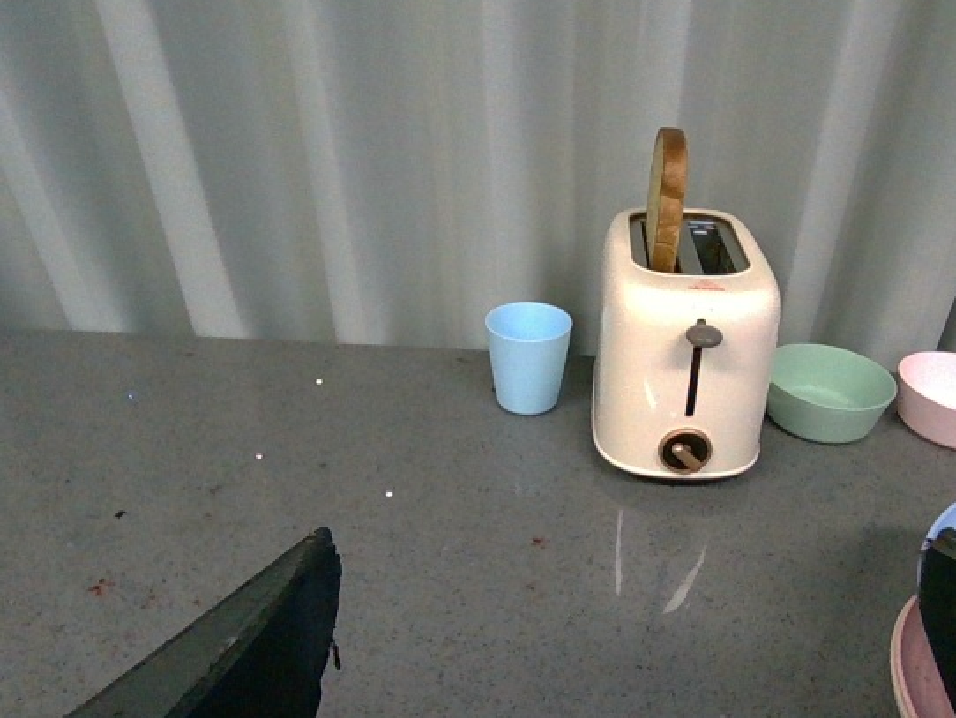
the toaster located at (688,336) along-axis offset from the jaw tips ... 36 cm.
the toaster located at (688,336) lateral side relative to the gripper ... Right.
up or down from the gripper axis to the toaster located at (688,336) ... Down.
